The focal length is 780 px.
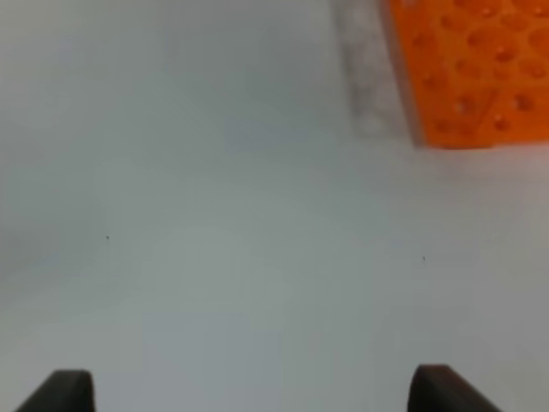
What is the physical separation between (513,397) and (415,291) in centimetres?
31.1

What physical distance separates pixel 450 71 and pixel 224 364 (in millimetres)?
213

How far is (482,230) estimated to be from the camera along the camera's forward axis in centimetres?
45.2

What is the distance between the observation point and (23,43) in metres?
0.49

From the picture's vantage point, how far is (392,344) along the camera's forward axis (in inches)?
15.86

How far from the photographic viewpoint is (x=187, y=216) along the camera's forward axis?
43.0 cm

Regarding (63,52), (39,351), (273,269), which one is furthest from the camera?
(63,52)

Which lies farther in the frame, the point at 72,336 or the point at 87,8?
the point at 87,8

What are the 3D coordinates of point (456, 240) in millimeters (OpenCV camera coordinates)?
(101, 20, 445)

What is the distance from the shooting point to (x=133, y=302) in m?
0.40

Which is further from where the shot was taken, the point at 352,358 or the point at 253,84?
the point at 253,84

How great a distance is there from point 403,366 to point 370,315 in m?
0.03

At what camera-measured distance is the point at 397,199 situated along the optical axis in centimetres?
45.7

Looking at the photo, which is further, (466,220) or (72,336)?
(466,220)

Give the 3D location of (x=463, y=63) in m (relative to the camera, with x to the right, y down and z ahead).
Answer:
(0.109, -0.082, 0.468)

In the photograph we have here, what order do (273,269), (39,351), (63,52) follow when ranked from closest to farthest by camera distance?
(39,351), (273,269), (63,52)

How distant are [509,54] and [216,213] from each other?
0.657 ft

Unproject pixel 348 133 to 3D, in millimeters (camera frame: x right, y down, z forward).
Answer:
(44, -44, 480)

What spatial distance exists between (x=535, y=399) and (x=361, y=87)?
0.41 meters

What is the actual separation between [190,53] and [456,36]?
162 millimetres

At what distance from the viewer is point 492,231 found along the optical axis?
45.2 cm

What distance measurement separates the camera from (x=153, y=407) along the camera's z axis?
1.203 feet

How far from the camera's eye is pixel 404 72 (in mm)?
514
